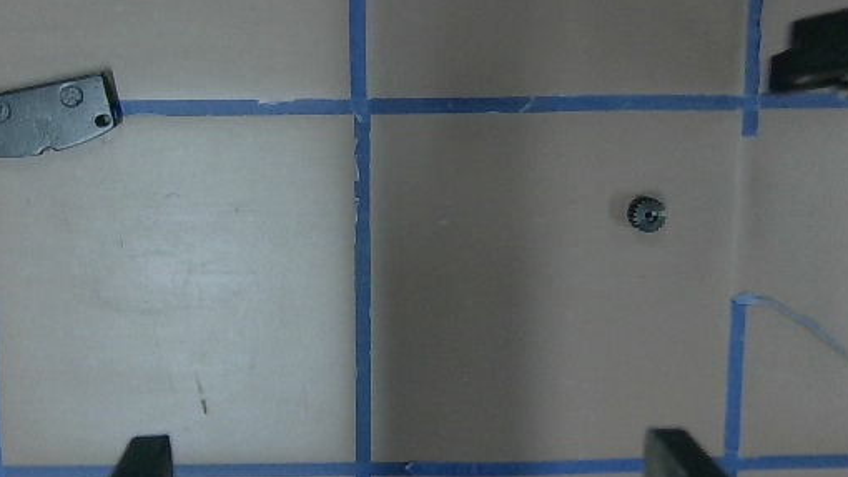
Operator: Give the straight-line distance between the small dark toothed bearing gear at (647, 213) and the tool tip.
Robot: I'd put it at 14.6 in.
